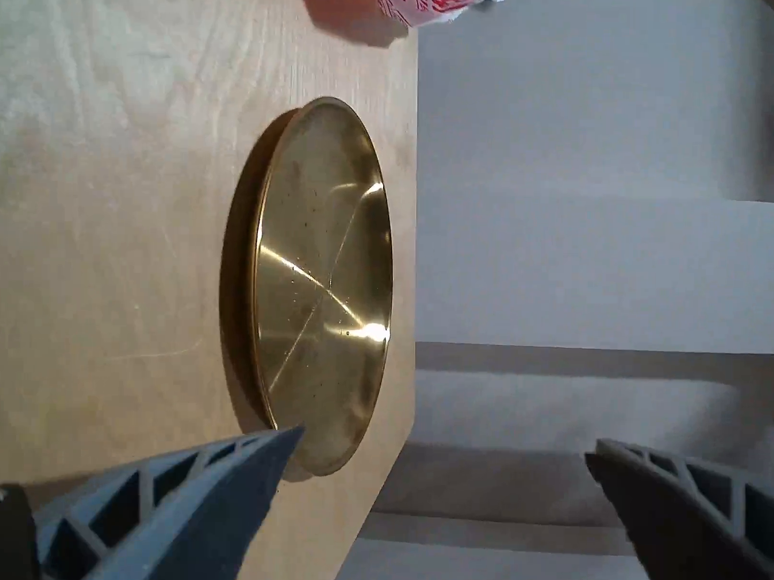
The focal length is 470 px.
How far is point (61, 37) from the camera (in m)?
0.102
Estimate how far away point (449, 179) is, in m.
1.670
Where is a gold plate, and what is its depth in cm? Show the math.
Position in the image: (322, 253)
Edge pixels: (320, 98), (320, 475)
Apparent size = 475 − 98 = 377 px
Actual size ≈ 22.1 cm
Distance = focal length × actual size ÷ apparent size = 470 × 22.1 ÷ 377 = 27.6 cm
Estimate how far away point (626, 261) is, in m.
1.468
